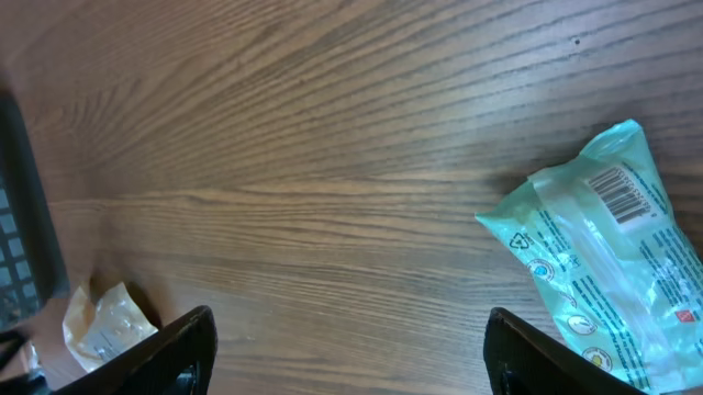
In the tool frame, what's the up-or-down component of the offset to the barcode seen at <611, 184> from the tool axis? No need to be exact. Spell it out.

One centimetre up

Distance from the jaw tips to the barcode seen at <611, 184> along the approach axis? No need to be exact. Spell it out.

Eight centimetres

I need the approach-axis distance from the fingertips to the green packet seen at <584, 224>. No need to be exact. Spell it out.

Seven centimetres

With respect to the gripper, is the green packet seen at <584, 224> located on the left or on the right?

Right

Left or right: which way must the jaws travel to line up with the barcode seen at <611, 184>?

Right

